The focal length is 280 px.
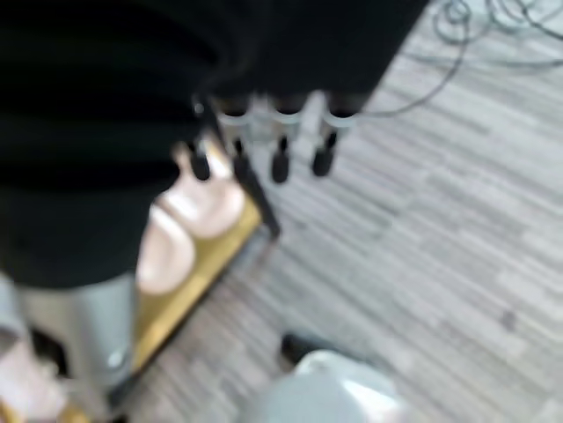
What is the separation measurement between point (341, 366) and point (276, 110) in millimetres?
364

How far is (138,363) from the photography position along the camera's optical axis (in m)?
0.521

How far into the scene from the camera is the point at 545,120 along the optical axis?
0.642 meters

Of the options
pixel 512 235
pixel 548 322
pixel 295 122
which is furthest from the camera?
pixel 512 235

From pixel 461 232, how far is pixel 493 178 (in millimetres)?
151

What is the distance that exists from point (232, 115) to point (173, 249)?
207 millimetres

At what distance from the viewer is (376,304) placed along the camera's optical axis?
0.581 m

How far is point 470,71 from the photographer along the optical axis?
28.44 inches

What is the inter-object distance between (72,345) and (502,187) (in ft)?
2.583

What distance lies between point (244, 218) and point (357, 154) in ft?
1.148

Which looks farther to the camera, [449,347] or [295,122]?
[449,347]

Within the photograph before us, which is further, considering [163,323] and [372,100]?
[372,100]

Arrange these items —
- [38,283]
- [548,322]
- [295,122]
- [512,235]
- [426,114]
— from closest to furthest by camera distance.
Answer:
[38,283], [295,122], [548,322], [512,235], [426,114]

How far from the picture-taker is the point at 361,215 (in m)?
0.652

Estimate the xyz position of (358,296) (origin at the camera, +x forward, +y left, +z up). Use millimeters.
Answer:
(593, -190, -154)

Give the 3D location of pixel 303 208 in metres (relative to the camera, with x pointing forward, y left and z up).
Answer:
(0.685, -0.085, 0.039)

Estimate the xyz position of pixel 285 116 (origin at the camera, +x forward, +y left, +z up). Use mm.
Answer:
(132, -8, 51)

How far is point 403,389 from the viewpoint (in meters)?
0.523

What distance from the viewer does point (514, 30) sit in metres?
0.737

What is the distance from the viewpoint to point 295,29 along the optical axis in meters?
0.068

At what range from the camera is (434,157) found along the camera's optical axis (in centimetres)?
66.5

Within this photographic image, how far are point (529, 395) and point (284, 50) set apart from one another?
705 mm

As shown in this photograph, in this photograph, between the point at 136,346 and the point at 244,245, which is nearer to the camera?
the point at 136,346
